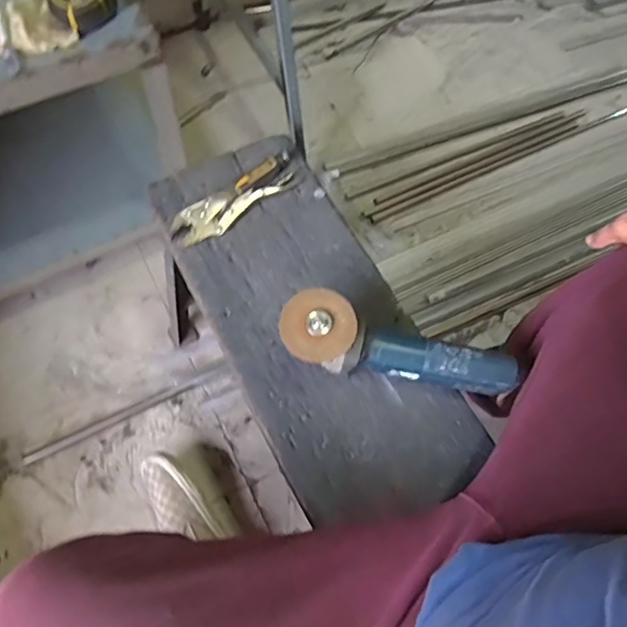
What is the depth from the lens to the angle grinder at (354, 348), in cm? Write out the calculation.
Edge pixels: (284, 305), (515, 390)
Physical size parallel to the image plane ≈ 30.9 cm
Size in the image = √((515 - 284)² + (390 - 305)²) = 246 px
Focal length ≈ 550 px
Distance = focal length × physical size / size in the image = 550 × 30.9 / 246 = 69.1 cm
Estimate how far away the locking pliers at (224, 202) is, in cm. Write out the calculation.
Edge pixels: (172, 241), (292, 170)
Physical size parallel to the image plane ≈ 20.8 cm
Size in the image = √((292 - 172)² + (241 - 170)²) = 139 px
Distance = focal length × physical size / size in the image = 550 × 20.8 / 139 = 82.3 cm
